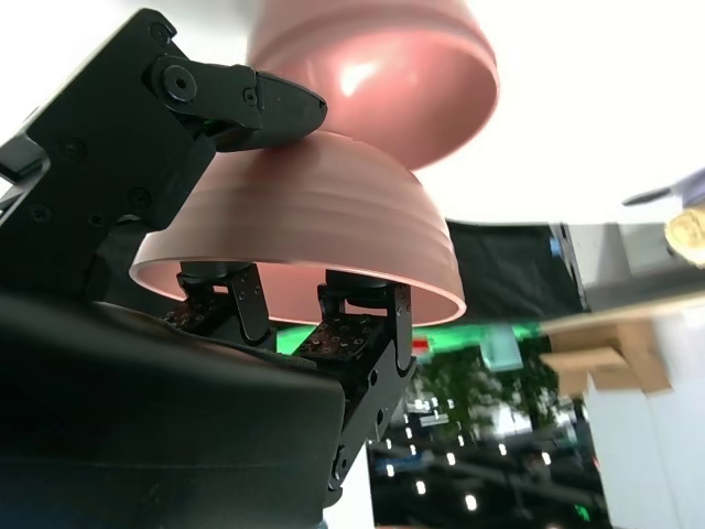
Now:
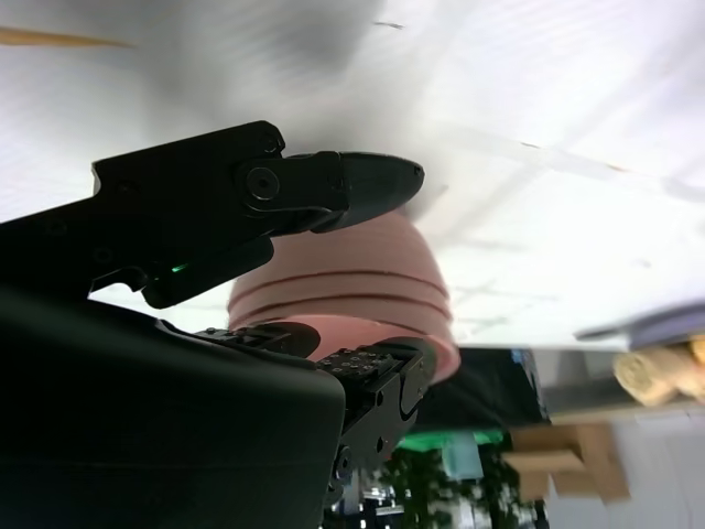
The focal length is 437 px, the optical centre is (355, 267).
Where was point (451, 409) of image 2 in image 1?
[487, 303]
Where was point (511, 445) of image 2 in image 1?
[550, 346]
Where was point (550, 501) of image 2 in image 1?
[589, 399]
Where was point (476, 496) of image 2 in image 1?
[515, 401]
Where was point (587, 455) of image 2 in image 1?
[627, 350]
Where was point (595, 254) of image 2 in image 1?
[652, 64]
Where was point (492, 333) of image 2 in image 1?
[530, 204]
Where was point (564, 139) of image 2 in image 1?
out of view
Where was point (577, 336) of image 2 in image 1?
[625, 203]
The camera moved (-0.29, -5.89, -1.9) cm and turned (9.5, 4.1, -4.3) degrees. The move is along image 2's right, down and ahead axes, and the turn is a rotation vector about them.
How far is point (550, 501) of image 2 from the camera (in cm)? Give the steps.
In image 1: (589, 399)
Lens distortion: small
Without the rotation = (589, 399) rotated by (-9.5, -4.1, 4.3) degrees = (551, 494)
Disparity in y = 494 - 501 = -7 px, too small to triangulate
Estimated depth ≈ 202.3 cm
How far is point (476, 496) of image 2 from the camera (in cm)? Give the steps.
In image 1: (515, 401)
Lens distortion: small
Without the rotation = (515, 401) rotated by (-9.5, -4.1, 4.3) degrees = (476, 492)
Disparity in y = 492 - 496 = -4 px, too small to triangulate
Estimated depth ≈ 364.5 cm
